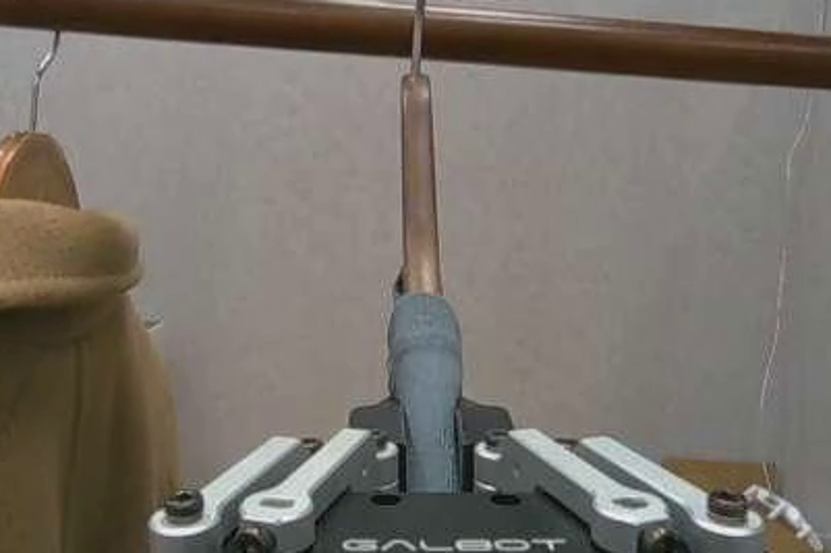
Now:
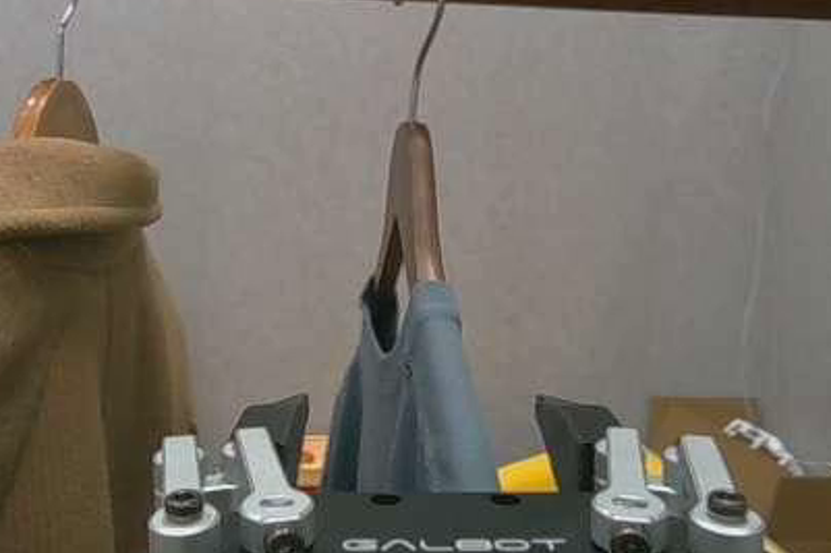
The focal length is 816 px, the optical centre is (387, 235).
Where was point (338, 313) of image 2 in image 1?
[347, 362]
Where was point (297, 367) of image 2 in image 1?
[302, 413]
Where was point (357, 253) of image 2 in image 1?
[368, 300]
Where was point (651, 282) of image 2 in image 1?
[667, 338]
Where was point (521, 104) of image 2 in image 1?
[537, 153]
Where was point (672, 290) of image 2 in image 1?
[688, 347]
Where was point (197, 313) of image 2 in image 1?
[203, 354]
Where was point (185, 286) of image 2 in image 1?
[191, 327]
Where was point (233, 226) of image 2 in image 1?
[242, 267]
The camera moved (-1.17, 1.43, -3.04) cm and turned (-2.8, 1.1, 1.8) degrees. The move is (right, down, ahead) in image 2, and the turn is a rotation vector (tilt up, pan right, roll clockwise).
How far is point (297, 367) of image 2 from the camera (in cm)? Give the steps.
Match in image 1: (302, 413)
Lens distortion: small
Without the rotation = (302, 413) rotated by (2.8, -1.1, -1.8) degrees = (292, 375)
Shift in y = 375 - 367 = 8 px, too small to triangulate
Depth ~ 213.3 cm
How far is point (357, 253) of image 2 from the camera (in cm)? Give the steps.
Match in image 1: (368, 300)
Lens distortion: small
Without the rotation = (368, 300) rotated by (2.8, -1.1, -1.8) degrees = (354, 261)
Shift in y = 261 - 253 = 8 px, too small to triangulate
Depth ~ 212.8 cm
